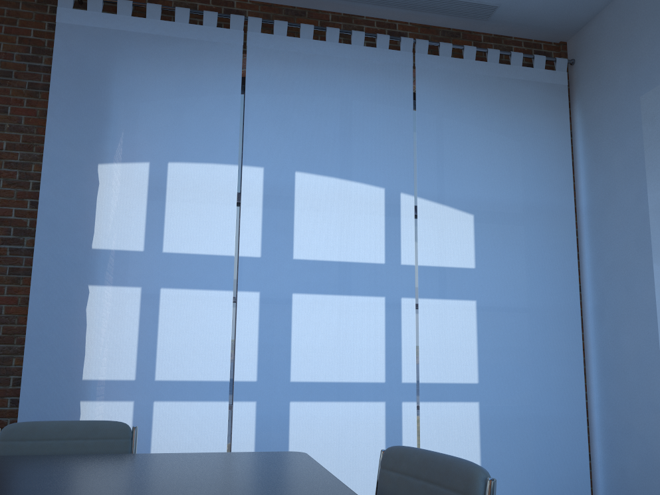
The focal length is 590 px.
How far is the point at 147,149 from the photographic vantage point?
418 centimetres

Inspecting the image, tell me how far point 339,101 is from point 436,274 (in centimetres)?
151

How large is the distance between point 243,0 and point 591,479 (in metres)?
4.59

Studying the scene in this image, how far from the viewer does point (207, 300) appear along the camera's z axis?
13.3 feet

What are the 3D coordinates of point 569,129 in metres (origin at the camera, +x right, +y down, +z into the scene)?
(1.99, -0.98, 4.96)

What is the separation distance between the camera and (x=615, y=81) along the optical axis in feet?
14.9

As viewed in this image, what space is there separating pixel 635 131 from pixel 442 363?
2.18 meters

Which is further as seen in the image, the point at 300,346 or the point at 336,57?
the point at 336,57

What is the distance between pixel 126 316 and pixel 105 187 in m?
0.90

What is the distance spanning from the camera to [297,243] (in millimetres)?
4274

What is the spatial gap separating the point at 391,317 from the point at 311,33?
89.4 inches

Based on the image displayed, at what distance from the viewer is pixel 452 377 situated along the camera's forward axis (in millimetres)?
4316

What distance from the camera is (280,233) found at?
14.0 feet

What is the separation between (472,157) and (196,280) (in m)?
2.35

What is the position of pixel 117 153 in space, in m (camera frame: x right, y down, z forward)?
(-1.48, -0.65, 4.13)

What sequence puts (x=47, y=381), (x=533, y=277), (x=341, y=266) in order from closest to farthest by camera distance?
(x=47, y=381) → (x=341, y=266) → (x=533, y=277)

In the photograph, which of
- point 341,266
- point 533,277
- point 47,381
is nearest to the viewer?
point 47,381

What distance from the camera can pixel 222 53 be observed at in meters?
4.45

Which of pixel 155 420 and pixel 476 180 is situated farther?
pixel 476 180

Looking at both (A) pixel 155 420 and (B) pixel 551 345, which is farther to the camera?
(B) pixel 551 345

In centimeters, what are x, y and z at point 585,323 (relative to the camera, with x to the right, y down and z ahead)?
(204, 61, 469)

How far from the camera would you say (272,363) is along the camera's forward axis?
406 cm

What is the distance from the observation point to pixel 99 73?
13.8ft
